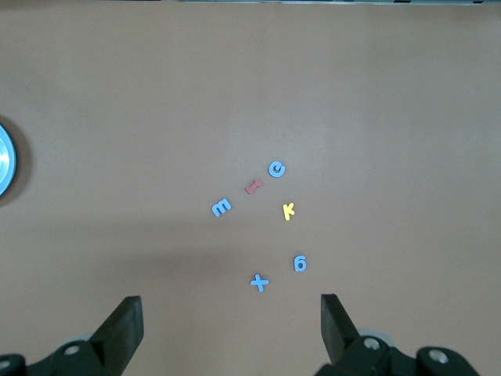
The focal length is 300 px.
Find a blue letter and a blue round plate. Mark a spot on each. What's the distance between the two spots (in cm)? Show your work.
Blue letter: pixel (223, 205), depth ≈ 62.4 cm
Blue round plate: pixel (8, 153), depth ≈ 60.0 cm
Difference in the image plane ≈ 44.2 cm
Depth difference = 62.4 - 60.0 = 2.4 cm
Straight-line distance = sqrt(difference in the image plane^2 + depth difference^2) = sqrt(44.2^2 + 2.4^2) = 44.3 cm
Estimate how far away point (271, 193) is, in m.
0.632
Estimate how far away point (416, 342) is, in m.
0.649
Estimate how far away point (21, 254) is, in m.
0.623
